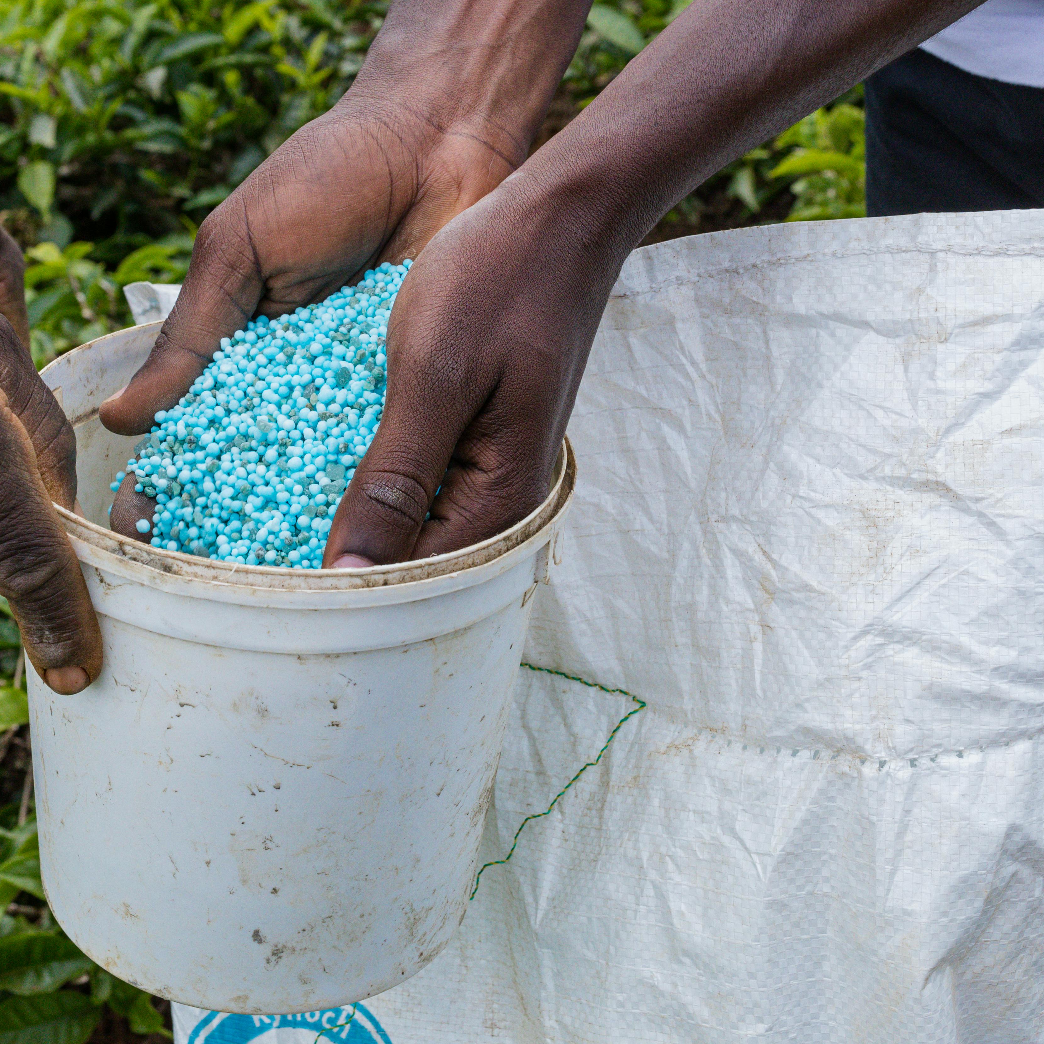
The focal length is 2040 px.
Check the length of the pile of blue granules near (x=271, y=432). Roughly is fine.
14 cm

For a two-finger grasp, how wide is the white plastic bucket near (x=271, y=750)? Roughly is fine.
16 cm

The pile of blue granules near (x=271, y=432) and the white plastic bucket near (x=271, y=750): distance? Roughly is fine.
13 cm

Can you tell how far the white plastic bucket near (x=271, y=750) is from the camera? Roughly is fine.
70 cm

